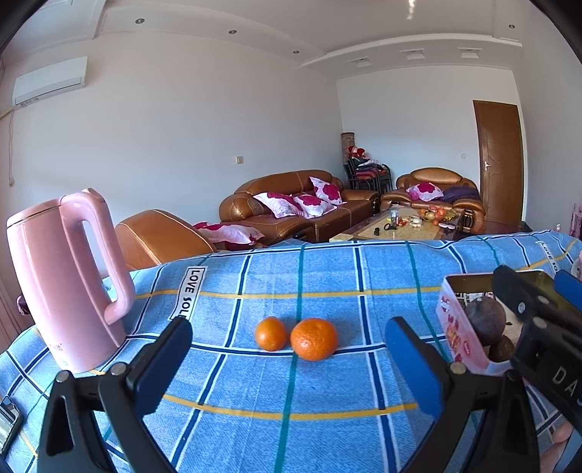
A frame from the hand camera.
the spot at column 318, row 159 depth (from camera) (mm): 3618
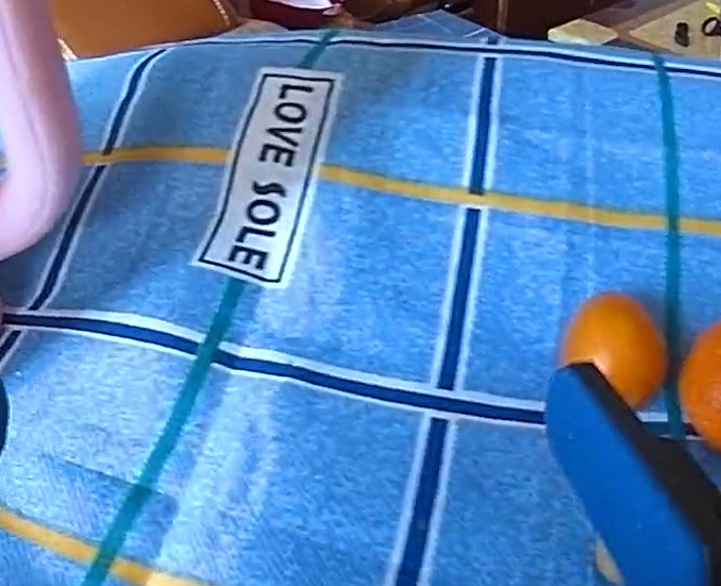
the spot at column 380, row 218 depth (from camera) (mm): 233
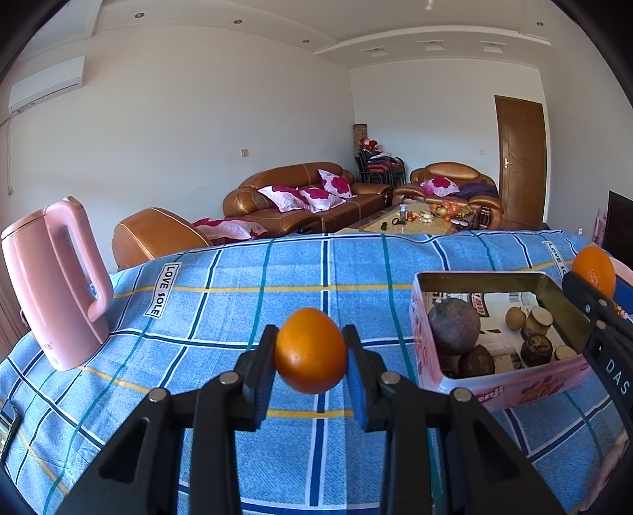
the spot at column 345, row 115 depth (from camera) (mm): 3537
